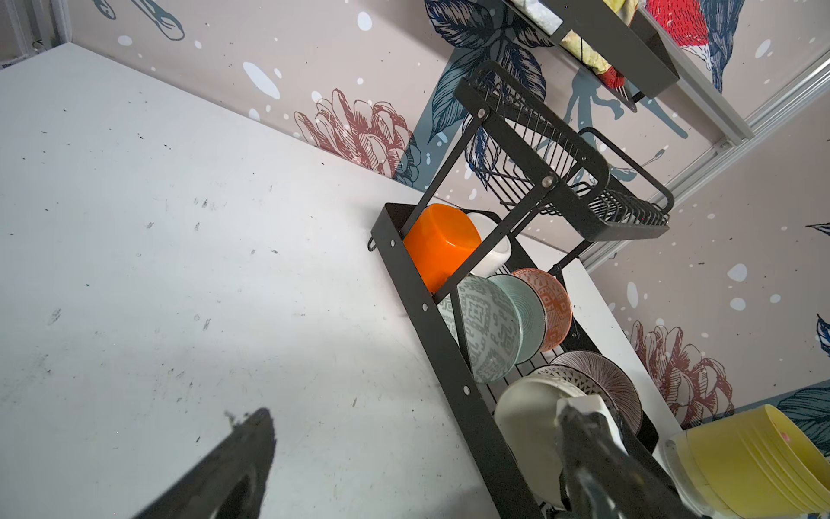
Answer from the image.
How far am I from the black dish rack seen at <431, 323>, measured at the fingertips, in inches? Around 10.6 inches to the black dish rack seen at <431, 323>.
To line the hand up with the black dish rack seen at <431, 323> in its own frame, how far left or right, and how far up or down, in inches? Aligning the claw with the black dish rack seen at <431, 323> in the gripper's frame takes 1.0 inches right and 5.7 inches down.
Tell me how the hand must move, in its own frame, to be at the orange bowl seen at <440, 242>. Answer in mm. The fingertips will meet the orange bowl seen at <440, 242> after a gripper-frame move of 39 millimeters right, 70 millimeters down and 282 millimeters forward.
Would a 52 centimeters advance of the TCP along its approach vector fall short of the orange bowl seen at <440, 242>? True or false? false
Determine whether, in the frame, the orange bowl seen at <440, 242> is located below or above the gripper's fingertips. In the frame, the orange bowl seen at <440, 242> is above the gripper's fingertips.
